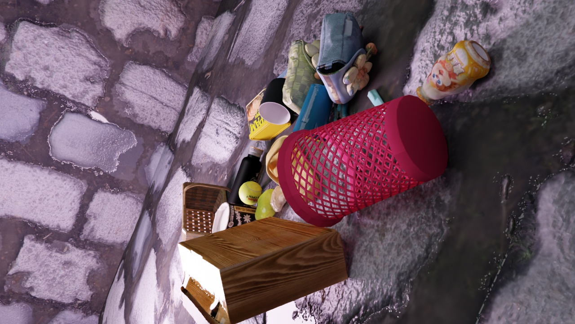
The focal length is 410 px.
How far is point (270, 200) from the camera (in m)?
1.01
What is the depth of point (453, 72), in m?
0.59
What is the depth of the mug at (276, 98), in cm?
107.1
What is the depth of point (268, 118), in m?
1.14
